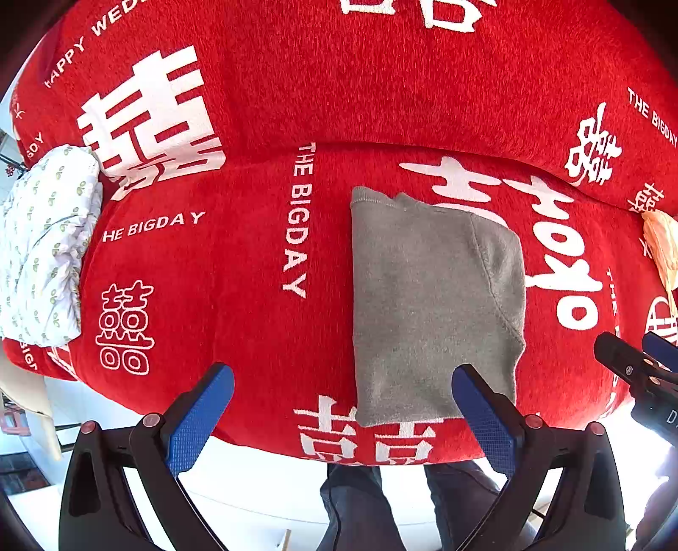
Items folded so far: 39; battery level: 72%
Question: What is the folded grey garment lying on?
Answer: It is lying on a red cover with white writing.

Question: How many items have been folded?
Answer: 39 items have been folded so far.

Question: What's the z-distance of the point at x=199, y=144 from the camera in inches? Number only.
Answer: 16.2

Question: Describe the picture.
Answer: A folded grey garment lies on a red cover with white lettering and Chinese characters, with gripper jaws in front and a person's legs below.

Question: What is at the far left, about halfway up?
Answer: It is a white cloth bundle or pillow with a small print.

